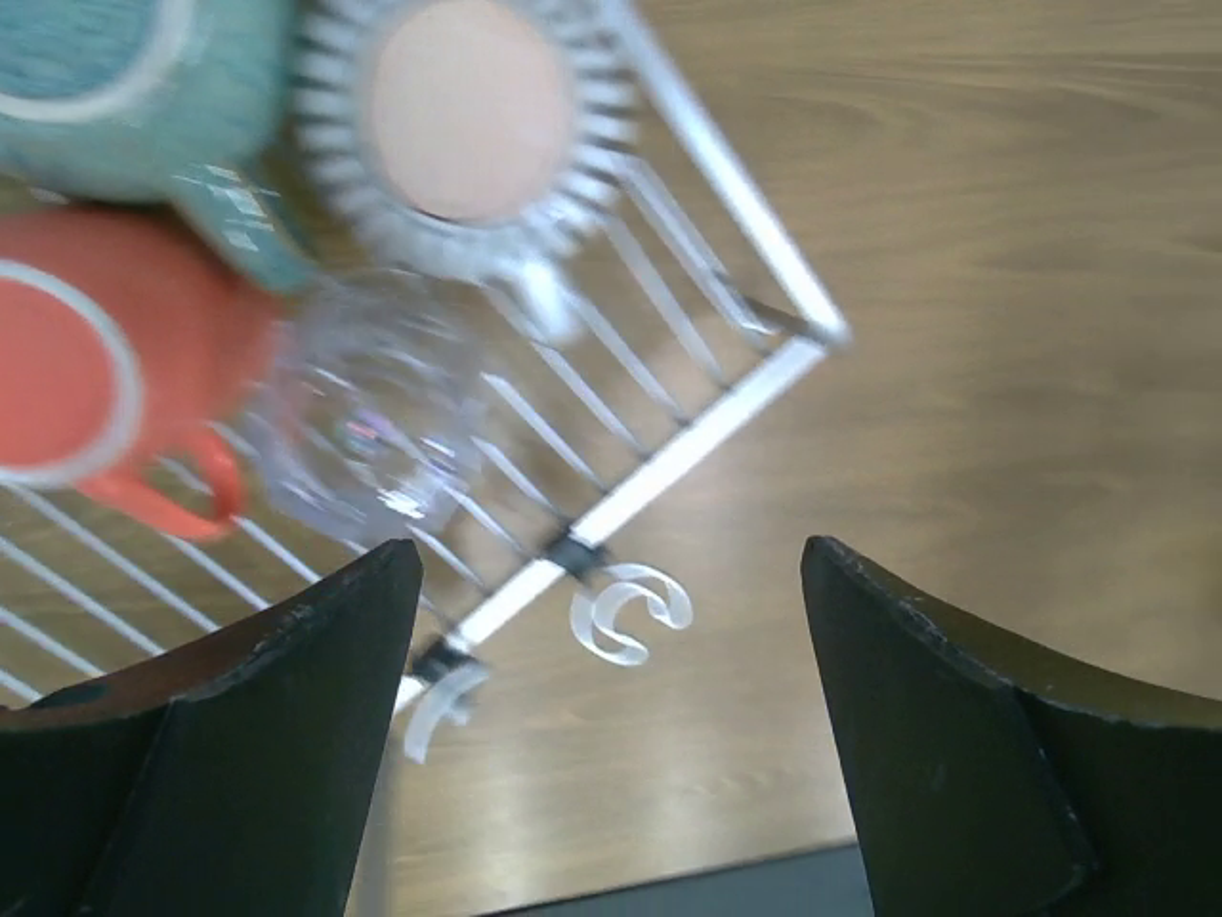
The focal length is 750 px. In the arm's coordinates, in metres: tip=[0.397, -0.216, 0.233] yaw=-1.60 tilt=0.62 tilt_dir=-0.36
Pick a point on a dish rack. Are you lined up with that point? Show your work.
Dish rack: pixel (65, 553)
Spot straight below the gripper: (507, 366)
Offset right in the picture ≈ -0.205 m
Offset up in the picture ≈ -0.076 m
Picture right, in the arm's axes = (cos(yaw), sin(yaw)) = (cos(-1.60), sin(-1.60)) = (-0.029, -1.000)
Picture up, in the arm's axes = (-sin(yaw), cos(yaw)) = (1.000, -0.029)
Move = offset right × picture right + offset up × picture up = -0.205 × (-0.029, -1.000) + (-0.076) × (1.000, -0.029) = (-0.070, 0.207) m
Goal = tip + move = (0.397, -0.216) + (-0.070, 0.207) = (0.327, -0.009) m
Distance to move = √((-0.070)² + 0.207²) = 0.219 m
Lined up (within 0.02 m)? 0.219 ≥ 0.02, so no
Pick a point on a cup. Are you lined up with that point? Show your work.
Cup: pixel (134, 335)
Spot straight below the gripper: (507, 366)
Offset right in the picture ≈ -0.109 m
Offset up in the picture ≈ 0.037 m
Picture right, in the arm's axes = (cos(yaw), sin(yaw)) = (cos(-1.60), sin(-1.60)) = (-0.029, -1.000)
Picture up, in the arm's axes = (-sin(yaw), cos(yaw)) = (1.000, -0.029)
Move = offset right × picture right + offset up × picture up = -0.109 × (-0.029, -1.000) + 0.037 × (1.000, -0.029) = (0.040, 0.108) m
Goal = tip + move = (0.397, -0.216) + (0.040, 0.108) = (0.437, -0.108) m
Distance to move = √(0.040² + 0.108²) = 0.115 m
Lined up (within 0.02 m)? 0.115 ≥ 0.02, so no
